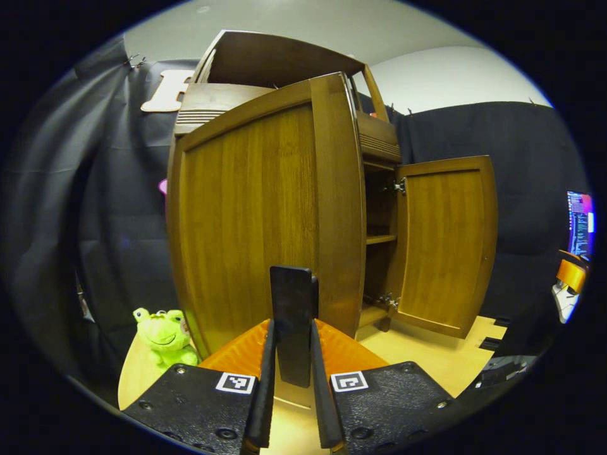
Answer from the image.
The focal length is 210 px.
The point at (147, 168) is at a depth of 20 inches.
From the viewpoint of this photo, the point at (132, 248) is 19 inches away.
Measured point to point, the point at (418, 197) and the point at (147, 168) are 33 inches apart.
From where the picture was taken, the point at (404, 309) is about 20 inches away.
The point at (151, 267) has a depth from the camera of 21 inches.
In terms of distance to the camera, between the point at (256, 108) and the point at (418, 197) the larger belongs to the point at (418, 197).
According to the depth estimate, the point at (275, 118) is 6 inches from the camera.
